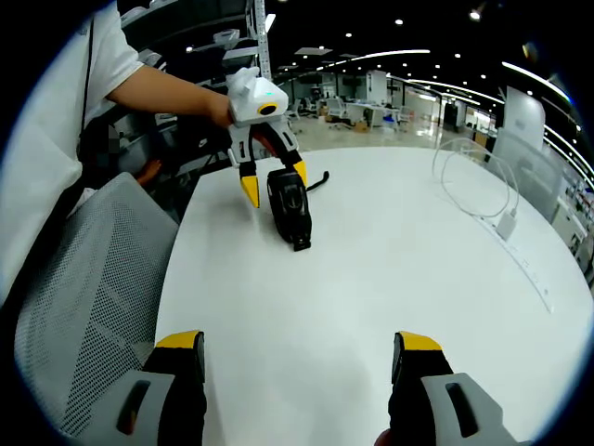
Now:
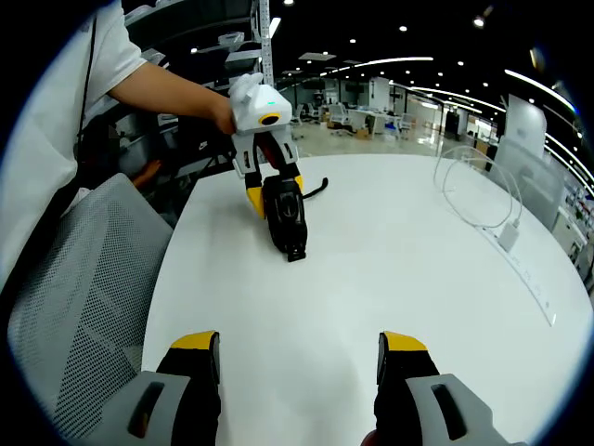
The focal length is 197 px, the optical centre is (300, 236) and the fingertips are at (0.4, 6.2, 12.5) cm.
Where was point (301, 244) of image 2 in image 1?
[307, 234]
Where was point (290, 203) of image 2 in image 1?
[294, 195]
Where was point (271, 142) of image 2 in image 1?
[269, 132]
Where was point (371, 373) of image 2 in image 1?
[385, 371]
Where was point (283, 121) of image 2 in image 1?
[281, 111]
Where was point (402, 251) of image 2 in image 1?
[402, 242]
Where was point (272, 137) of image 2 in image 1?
[270, 127]
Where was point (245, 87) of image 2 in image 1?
[243, 80]
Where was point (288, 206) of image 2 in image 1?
[292, 198]
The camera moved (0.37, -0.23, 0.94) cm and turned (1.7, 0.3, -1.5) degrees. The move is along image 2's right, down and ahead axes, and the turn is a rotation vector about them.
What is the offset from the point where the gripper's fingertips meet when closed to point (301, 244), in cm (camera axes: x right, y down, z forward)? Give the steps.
Match in image 1: (307, 234)
Lens distortion: small
With the camera's turn undone = (307, 234) rotated by (-1.7, -0.3, 1.5) degrees = (306, 240)
Shift in x = 306 - 301 = 5 px, too small to triangulate
Depth by eye ≈ 24.3 cm
Right of the camera = (x - centre x) * depth / focal length = (301 - 300) * 24.3 / 197 = 0.1 cm
Down from the camera = (y - centre y) * depth / focal length = (244 - 236) * 24.3 / 197 = 1.0 cm
Offset = (right, down, depth) - fingertips = (0.1, 1.0, 24.3) - (0.4, 6.2, 12.5) = (-0.3, -5.2, 11.8) cm
Would the fingertips close on that exact spot? no
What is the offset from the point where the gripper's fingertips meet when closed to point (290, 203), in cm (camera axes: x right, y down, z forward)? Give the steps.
Match in image 1: (294, 195)
Lens distortion: small
With the camera's turn undone = (294, 195) rotated by (-1.7, -0.3, 1.5) degrees = (294, 201)
Shift in x = 294 - 290 = 4 px, too small to triangulate
Depth by eye ≈ 22.8 cm
Right of the camera = (x - centre x) * depth / focal length = (290 - 300) * 22.8 / 197 = -1.2 cm
Down from the camera = (y - centre y) * depth / focal length = (203 - 236) * 22.8 / 197 = -3.8 cm
Offset = (right, down, depth) - fingertips = (-1.2, -3.8, 22.8) - (0.4, 6.2, 12.5) = (-1.6, -10.0, 10.3) cm
Would the fingertips close on that exact spot? no
